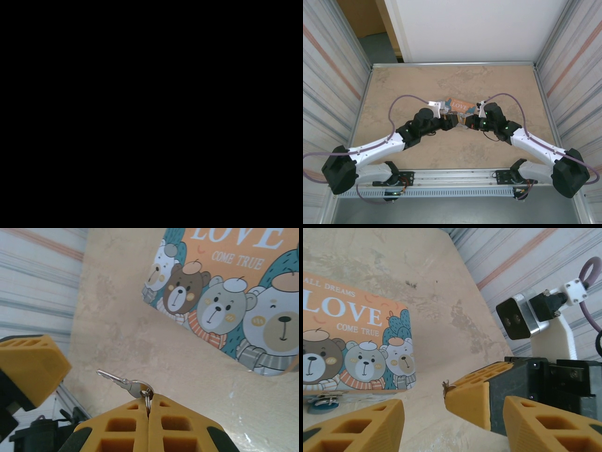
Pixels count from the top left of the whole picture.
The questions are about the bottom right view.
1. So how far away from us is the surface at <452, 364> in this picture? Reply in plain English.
The camera is separated from the surface at <452, 364> by 15.7in.
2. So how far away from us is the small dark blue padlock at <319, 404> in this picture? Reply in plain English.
The camera is separated from the small dark blue padlock at <319, 404> by 7.6in.
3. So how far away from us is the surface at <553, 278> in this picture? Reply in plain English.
The camera is separated from the surface at <553, 278> by 23.2in.
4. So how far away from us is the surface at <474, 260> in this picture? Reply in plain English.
The camera is separated from the surface at <474, 260> by 29.1in.
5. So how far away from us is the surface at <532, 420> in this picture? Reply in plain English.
The camera is separated from the surface at <532, 420> by 2.6in.
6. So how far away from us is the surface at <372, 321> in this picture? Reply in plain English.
The camera is separated from the surface at <372, 321> by 8.9in.
